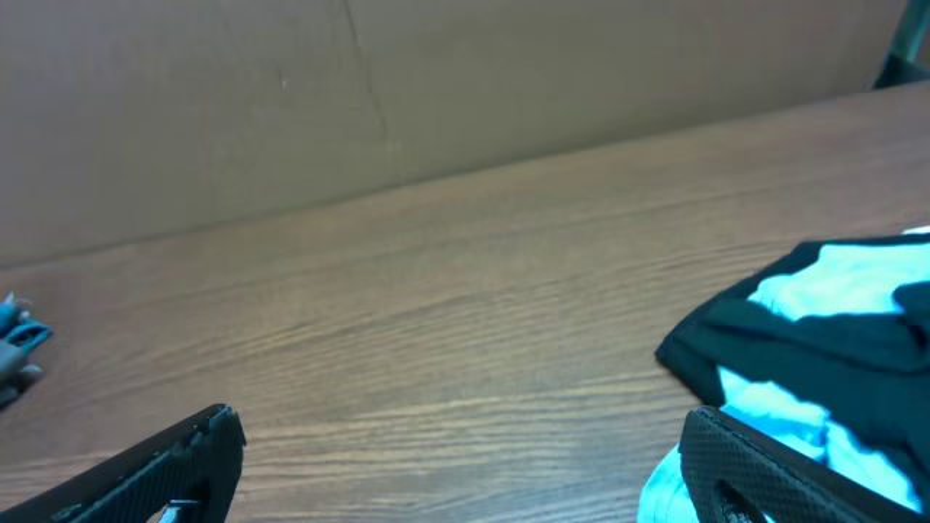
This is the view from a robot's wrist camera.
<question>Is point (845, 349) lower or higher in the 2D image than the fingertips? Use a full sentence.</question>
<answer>In the 2D image, point (845, 349) appears higher than the fingertips.</answer>
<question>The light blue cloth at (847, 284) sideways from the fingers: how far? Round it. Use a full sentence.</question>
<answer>To line the gripper up with the light blue cloth at (847, 284), it needs to move 28 cm to the right.</answer>
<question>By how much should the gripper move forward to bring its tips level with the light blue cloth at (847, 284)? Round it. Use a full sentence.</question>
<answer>The axial distance from the jaws to the light blue cloth at (847, 284) is 23 cm.</answer>
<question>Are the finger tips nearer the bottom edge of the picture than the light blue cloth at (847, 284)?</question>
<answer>Yes.</answer>
